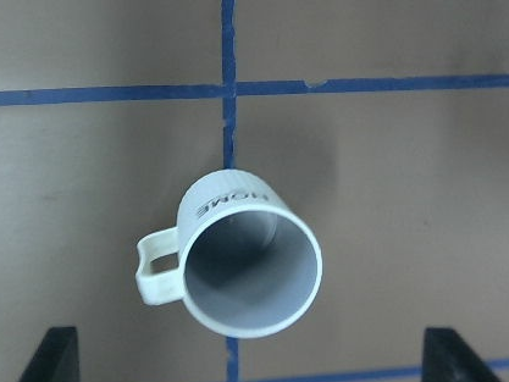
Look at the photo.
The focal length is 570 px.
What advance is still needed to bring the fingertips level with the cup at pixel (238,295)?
20.7 cm
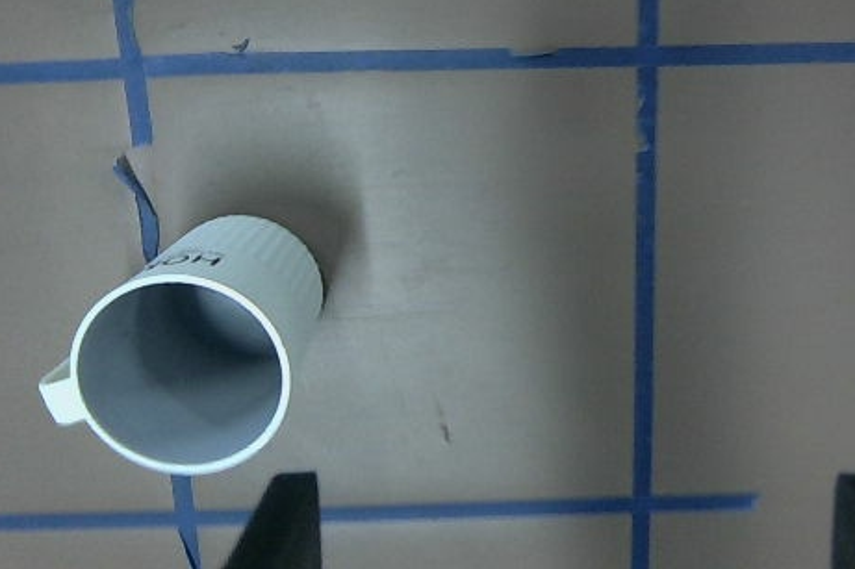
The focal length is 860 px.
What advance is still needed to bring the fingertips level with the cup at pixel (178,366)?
23.0 cm
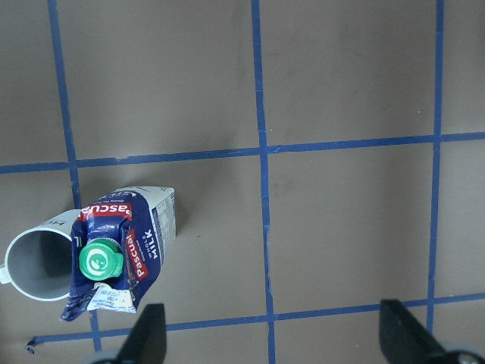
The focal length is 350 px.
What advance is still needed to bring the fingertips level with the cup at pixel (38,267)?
24.2 cm
